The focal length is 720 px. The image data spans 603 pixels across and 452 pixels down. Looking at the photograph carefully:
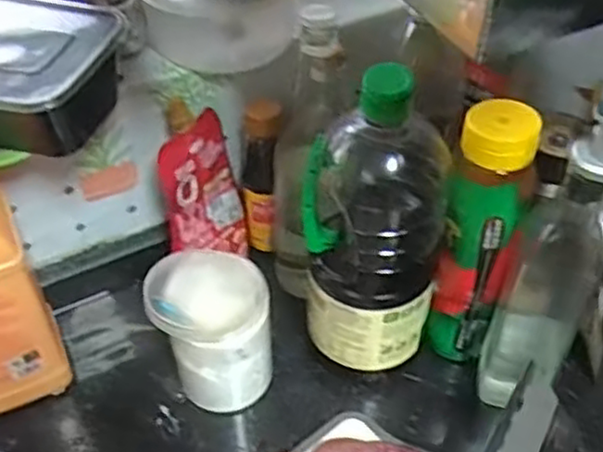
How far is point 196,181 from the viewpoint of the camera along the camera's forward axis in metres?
0.632

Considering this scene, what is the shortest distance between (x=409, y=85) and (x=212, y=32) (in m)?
0.227

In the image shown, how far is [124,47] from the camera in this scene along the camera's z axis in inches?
23.93

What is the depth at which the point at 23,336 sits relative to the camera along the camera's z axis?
567 millimetres

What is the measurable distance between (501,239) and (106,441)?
37.0 centimetres

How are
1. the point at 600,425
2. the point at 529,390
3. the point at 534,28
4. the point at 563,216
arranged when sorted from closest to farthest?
the point at 534,28 < the point at 529,390 < the point at 563,216 < the point at 600,425

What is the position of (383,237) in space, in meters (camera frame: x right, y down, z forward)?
(0.060, 0.008, 0.528)

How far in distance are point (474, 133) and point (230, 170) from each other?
248mm

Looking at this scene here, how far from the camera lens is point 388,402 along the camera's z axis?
0.643m

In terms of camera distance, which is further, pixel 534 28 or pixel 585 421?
pixel 585 421

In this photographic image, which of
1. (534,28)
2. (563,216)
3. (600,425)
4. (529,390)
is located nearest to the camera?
(534,28)

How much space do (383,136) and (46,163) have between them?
0.975ft

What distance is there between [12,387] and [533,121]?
0.464 m

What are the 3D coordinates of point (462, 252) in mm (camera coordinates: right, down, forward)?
(125, 20, 557)

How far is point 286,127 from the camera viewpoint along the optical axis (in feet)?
1.941

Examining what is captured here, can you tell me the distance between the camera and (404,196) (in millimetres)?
516

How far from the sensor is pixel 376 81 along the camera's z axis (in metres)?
0.457

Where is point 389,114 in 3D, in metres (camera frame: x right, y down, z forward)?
(0.058, -0.074, 0.470)

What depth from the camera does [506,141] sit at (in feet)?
1.671

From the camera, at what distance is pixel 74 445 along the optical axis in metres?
0.608

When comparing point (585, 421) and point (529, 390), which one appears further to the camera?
point (585, 421)

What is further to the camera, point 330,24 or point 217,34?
point 217,34

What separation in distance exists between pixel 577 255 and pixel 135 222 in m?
0.396
